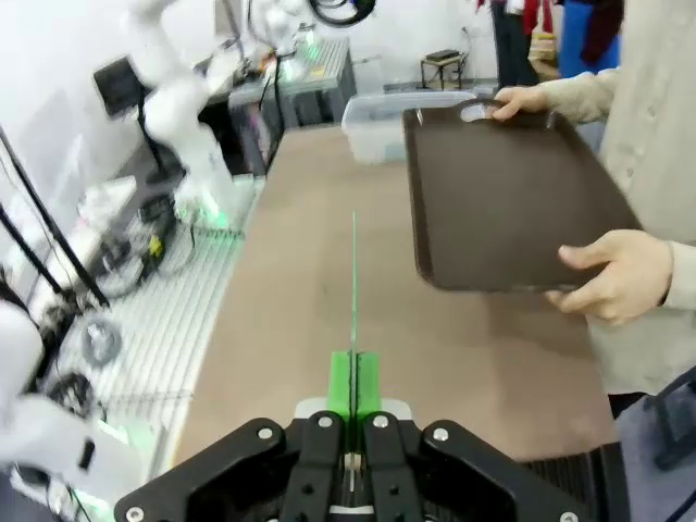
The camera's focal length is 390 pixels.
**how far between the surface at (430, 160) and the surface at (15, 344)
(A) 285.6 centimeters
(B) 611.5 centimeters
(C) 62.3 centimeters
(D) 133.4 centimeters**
(C) 62.3 centimeters

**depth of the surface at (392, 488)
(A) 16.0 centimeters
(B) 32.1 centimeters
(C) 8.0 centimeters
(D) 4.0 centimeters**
(C) 8.0 centimeters

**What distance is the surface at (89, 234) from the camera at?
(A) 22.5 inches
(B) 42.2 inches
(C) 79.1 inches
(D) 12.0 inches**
(B) 42.2 inches

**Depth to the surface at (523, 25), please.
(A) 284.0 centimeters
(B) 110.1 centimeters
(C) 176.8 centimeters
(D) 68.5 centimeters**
(C) 176.8 centimeters

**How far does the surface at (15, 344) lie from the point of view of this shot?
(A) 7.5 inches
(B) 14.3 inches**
(B) 14.3 inches

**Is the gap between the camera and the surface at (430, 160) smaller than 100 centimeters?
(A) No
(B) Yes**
(B) Yes

